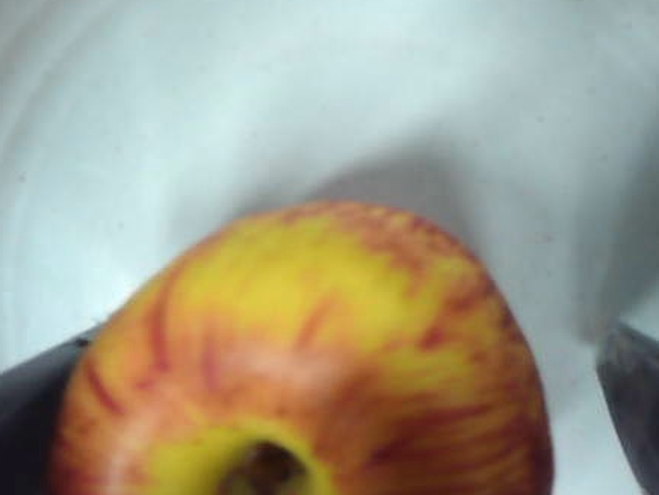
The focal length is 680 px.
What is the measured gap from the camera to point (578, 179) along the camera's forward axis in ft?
0.417

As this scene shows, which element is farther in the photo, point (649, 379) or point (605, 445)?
point (605, 445)

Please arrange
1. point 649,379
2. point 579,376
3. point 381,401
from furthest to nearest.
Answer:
point 579,376 > point 649,379 > point 381,401

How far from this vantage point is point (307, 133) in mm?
133

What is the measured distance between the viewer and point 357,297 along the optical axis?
7.7 cm

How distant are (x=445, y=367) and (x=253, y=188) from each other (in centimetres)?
7.1

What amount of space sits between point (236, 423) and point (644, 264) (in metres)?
0.090

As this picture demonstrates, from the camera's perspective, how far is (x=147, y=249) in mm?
138

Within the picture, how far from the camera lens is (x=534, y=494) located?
0.080 m

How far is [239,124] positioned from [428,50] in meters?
0.039

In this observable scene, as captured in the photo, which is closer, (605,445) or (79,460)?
(79,460)

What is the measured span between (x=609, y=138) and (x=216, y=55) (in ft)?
0.251

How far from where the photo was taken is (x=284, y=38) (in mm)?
131

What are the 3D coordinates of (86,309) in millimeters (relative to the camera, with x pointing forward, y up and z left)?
(139, -12, 48)

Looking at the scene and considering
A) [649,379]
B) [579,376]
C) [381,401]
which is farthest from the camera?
[579,376]

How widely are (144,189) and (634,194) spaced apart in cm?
9.4

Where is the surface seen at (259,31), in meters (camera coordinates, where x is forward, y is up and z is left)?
(0.131, 0.042, 0.014)

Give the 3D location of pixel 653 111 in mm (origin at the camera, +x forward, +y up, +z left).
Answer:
(121, 25, -59)

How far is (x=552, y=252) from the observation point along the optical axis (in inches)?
5.15

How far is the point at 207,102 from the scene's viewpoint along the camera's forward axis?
0.436 ft

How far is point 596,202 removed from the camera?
0.128 metres

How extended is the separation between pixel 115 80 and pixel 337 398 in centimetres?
8.5

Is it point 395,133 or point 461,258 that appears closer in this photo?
point 461,258
